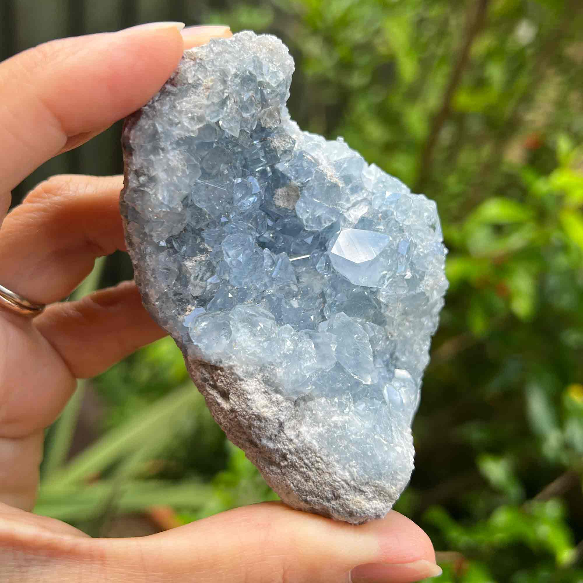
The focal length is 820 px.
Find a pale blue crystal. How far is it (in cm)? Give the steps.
Position in the image: (286, 266)
Opposite edges: (181, 63), (398, 493)
Apparent size = √((398 - 181)² + (493 - 63)²) = 482 px
Real size ≈ 8.0 cm
Distance = focal length × real size / apparent size = 820 × 8.0 / 482 = 13.6 cm
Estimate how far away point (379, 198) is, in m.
0.15
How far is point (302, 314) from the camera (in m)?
0.14
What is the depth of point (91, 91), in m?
0.13
